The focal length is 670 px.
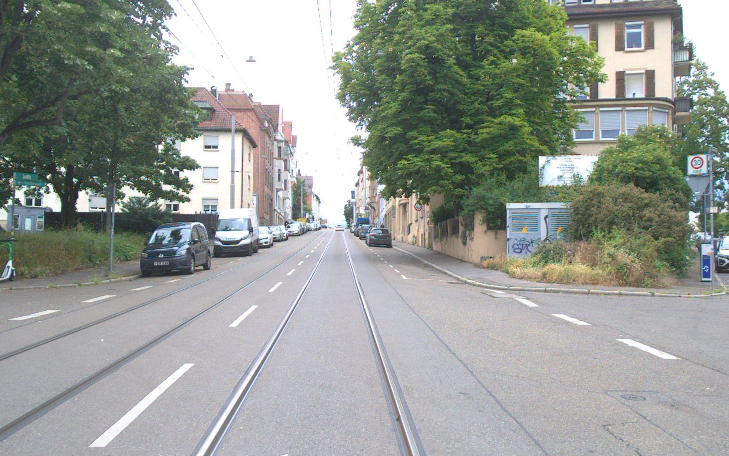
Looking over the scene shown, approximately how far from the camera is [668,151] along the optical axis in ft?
90.2

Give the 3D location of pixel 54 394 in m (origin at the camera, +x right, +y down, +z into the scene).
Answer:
(-2.90, 1.48, 6.28)

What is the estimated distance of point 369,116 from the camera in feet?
112

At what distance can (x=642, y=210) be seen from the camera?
940 inches

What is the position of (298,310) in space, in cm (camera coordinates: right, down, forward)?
(-128, 155, 1321)

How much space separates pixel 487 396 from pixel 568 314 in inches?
289

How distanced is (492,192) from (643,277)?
9.92m

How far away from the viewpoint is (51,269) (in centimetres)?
2143

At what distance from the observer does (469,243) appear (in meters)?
30.3

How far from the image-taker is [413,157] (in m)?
34.3

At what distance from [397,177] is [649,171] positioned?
38.4 feet

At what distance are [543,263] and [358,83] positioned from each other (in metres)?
16.0

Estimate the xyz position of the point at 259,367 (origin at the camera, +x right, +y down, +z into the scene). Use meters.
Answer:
(-1.20, 1.52, 7.70)

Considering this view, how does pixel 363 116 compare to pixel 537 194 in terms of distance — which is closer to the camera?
pixel 537 194

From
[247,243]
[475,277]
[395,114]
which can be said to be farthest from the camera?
[247,243]

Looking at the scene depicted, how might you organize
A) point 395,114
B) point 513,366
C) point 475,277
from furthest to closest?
1. point 395,114
2. point 475,277
3. point 513,366

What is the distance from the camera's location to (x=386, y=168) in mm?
36457

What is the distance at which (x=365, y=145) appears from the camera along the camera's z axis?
38.5 meters

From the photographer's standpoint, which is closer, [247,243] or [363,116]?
[363,116]

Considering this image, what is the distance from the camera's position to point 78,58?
54.4 feet

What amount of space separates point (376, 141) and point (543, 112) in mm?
8728

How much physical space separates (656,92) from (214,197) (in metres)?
38.3

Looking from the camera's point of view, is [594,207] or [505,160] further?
[505,160]
